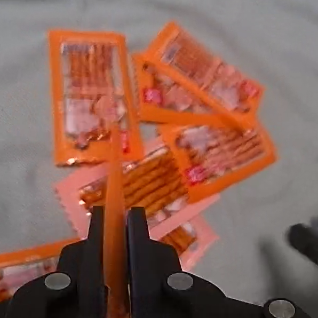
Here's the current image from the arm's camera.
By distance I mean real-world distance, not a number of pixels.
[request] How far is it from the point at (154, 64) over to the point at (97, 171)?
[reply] 10.7 centimetres or so.
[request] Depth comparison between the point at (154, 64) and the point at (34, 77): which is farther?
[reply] That's the point at (154, 64).
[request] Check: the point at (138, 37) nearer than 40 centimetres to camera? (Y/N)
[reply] Y.
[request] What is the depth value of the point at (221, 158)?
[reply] Estimated at 27.0 centimetres.
